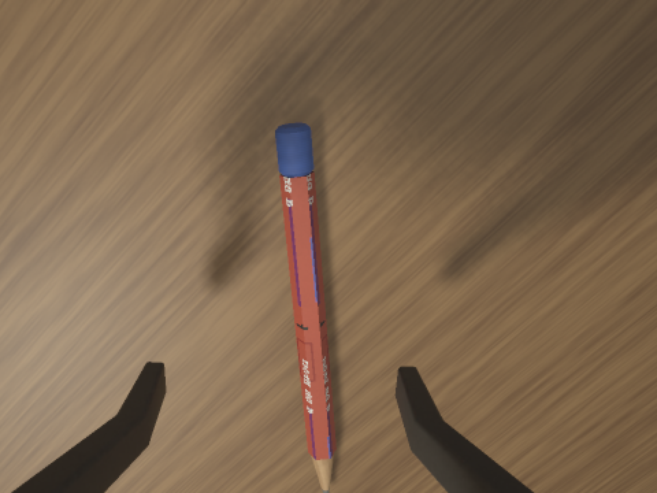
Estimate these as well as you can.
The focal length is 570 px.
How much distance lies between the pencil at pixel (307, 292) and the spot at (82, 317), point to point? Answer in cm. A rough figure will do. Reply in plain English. The segment joining the pencil at pixel (307, 292) and the spot at (82, 317) has a length of 7 centimeters.
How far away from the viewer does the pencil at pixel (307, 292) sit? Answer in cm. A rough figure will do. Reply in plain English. The pencil at pixel (307, 292) lies at roughly 15 centimeters from the camera.
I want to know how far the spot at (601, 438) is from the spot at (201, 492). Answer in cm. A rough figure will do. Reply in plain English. The actual distance between the spot at (601, 438) and the spot at (201, 492) is close to 13 centimeters.
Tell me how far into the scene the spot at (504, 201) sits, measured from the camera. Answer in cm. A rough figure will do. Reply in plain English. The depth of the spot at (504, 201) is 16 centimeters.
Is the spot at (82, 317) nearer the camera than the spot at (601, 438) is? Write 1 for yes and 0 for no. 1
